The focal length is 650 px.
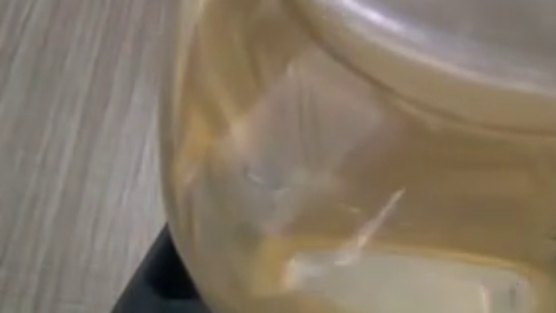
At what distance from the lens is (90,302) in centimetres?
23.6

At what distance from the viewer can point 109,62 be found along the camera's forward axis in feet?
0.917

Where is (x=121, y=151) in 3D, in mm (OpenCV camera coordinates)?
(-59, -2, 265)

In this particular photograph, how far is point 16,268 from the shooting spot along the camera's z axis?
232mm

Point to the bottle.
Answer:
(509, 175)

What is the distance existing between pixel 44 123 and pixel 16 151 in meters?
0.015

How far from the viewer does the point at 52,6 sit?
28.0 cm

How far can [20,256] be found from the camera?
9.20 inches

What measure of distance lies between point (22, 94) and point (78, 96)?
1.9 centimetres

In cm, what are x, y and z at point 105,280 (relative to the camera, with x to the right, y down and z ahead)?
(-5.9, 4.3, 24.1)

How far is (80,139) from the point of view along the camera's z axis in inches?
10.23

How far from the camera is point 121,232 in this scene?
25.1cm

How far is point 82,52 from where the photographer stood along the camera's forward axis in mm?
277
